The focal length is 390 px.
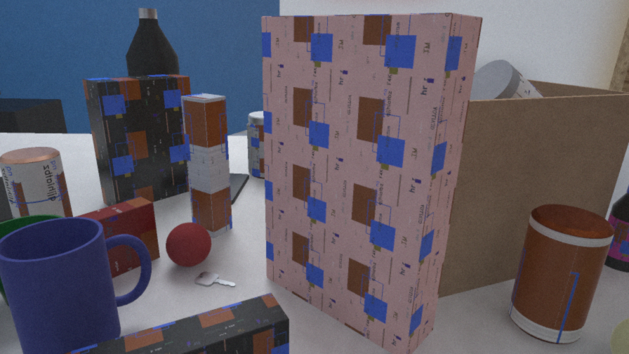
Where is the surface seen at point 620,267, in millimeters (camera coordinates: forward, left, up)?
(497, -392, -117)

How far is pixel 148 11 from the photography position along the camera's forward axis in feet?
2.17

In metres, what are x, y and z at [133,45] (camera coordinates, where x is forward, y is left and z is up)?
(0.667, 0.311, 0.226)

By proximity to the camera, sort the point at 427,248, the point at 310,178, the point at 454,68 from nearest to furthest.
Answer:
the point at 454,68 < the point at 427,248 < the point at 310,178

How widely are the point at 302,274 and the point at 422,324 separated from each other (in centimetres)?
13.1

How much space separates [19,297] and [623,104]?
623 mm

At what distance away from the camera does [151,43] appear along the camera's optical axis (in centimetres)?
66.5

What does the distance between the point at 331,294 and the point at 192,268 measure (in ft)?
0.62

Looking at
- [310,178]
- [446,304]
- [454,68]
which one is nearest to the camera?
[454,68]

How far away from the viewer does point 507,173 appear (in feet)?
1.35

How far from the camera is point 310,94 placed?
0.35 meters

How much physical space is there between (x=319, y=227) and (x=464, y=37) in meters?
0.21

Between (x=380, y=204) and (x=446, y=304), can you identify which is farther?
(x=446, y=304)

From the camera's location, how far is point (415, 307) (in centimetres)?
33.4

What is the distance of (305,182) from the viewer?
0.38 metres

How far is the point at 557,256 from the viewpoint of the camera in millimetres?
346

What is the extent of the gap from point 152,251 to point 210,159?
0.14 m

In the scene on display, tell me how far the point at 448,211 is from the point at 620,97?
0.28m

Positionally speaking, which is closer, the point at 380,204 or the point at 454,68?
the point at 454,68

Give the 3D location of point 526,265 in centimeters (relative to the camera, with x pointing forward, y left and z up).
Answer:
(37.6, -20.5, -8.5)

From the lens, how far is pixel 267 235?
0.44 metres

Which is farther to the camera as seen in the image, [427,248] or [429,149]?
[427,248]

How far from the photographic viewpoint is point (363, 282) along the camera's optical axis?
0.36 metres
